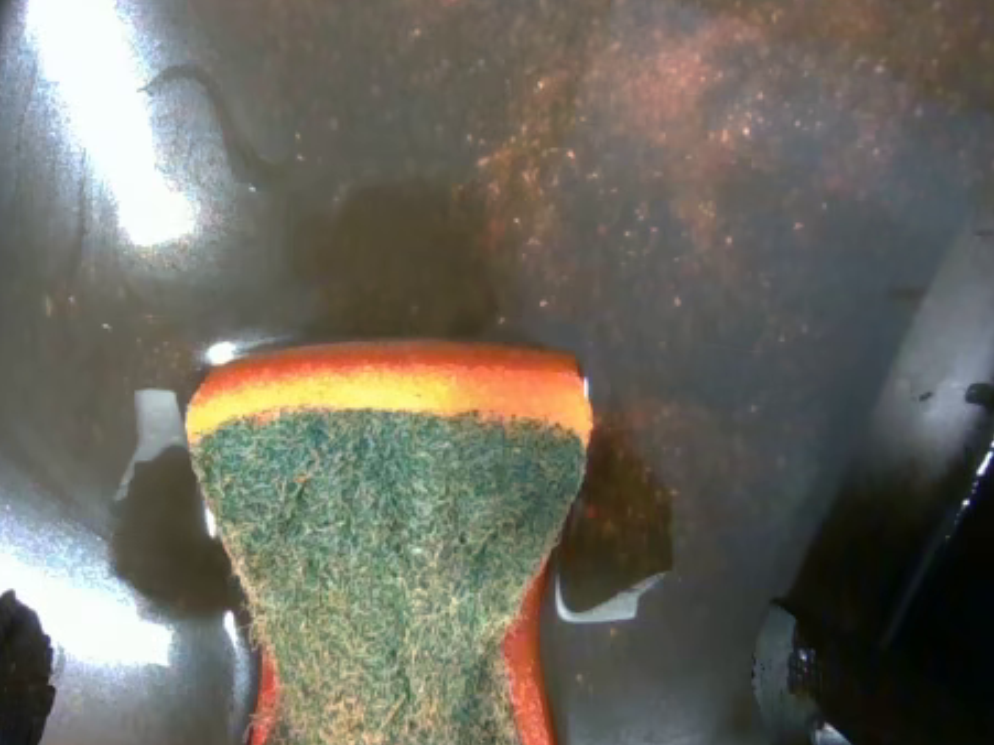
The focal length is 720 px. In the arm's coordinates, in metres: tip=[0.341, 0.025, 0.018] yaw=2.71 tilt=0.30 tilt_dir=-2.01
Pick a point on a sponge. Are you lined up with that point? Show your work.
Sponge: at (391, 452)
Spot straight below the gripper: (394, 638)
Error right in the image ≈ -0.001 m
Error up in the image ≈ 0.025 m
Image right, in the arm's axes = (cos(yaw), sin(yaw)) = (cos(2.71), sin(2.71)) = (-0.908, 0.418)
Image up, in the arm's axes = (-sin(yaw), cos(yaw)) = (-0.418, -0.908)
Move = error right × image right + error up × image up = -0.001 × (-0.908, 0.418) + 0.025 × (-0.418, -0.908) = (-0.010, -0.023) m
Target = tip + move = (0.341, 0.025) + (-0.010, -0.023) = (0.331, 0.002) m
Distance to move = √((-0.010)² + (-0.023)²) = 0.025 m
Lined up (within 0.02 m)? 0.025 ≥ 0.02, so no
